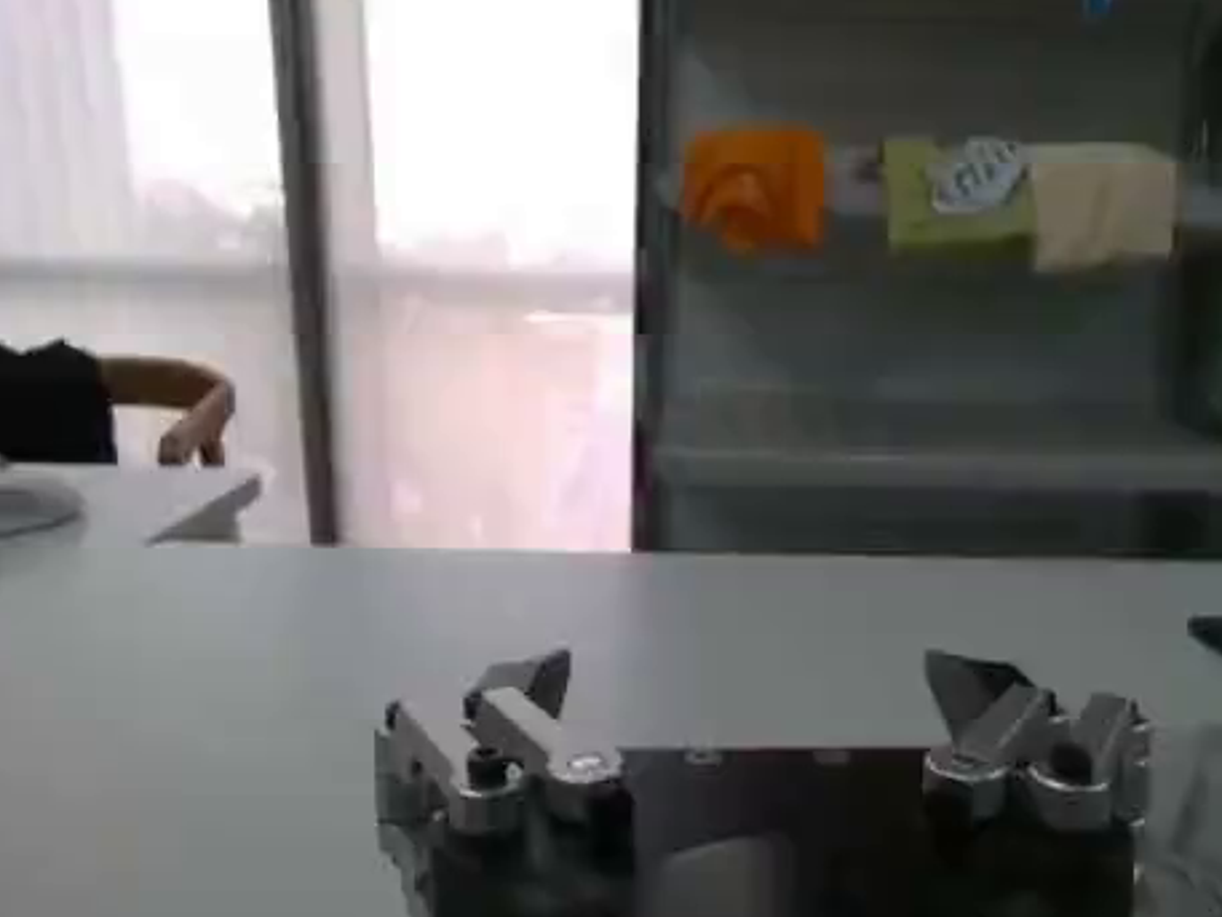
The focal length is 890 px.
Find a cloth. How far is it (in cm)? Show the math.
Pixel: (1108, 185)
Edges: (1036, 208), (1177, 208)
Size in pixels = 1177 − 1036 = 141 px
Physical size ≈ 19.2 cm
Depth = focal length × physical size ÷ size in pixels = 890 × 19.2 ÷ 141 = 121.2 cm
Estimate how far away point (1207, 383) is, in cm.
148.9
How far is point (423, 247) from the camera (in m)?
1.748
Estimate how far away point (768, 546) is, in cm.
160.3
